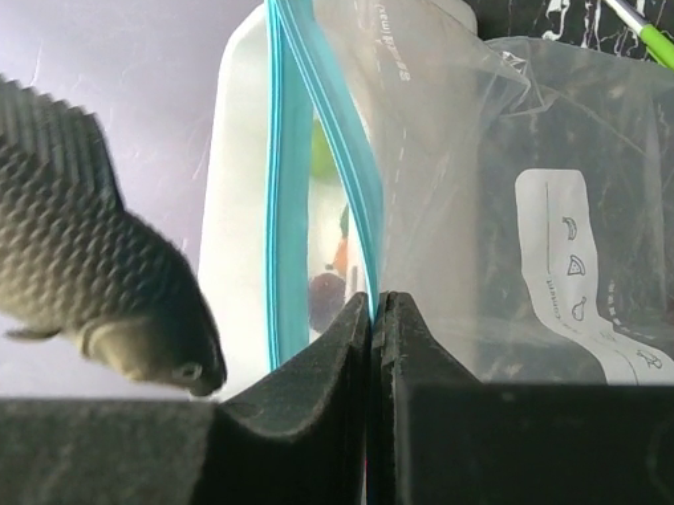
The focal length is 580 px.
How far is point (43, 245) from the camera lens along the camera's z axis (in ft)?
0.63

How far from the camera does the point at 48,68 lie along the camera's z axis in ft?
2.13

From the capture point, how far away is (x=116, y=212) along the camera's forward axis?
20.0 centimetres

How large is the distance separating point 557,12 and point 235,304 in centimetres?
42.6

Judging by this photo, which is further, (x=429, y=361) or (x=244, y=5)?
(x=244, y=5)

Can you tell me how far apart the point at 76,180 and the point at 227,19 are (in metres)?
0.62

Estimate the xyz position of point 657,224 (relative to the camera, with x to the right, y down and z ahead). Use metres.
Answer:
(0.184, -0.016, 0.310)

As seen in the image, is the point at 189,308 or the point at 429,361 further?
the point at 189,308

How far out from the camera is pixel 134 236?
0.20 metres

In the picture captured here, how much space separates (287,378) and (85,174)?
0.13m

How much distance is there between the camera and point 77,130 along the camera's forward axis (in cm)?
19.2

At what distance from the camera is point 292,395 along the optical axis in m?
0.09

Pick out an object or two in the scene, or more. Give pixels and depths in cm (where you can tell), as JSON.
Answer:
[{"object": "zip-top bag", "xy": [534, 166]}, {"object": "teal zipper", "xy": [289, 151], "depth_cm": 15.1}]

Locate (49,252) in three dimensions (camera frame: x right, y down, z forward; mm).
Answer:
(-90, 0, 194)

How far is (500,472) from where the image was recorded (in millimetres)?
31

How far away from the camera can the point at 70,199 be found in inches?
7.63

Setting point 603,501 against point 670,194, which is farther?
point 670,194

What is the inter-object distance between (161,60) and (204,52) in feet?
0.18
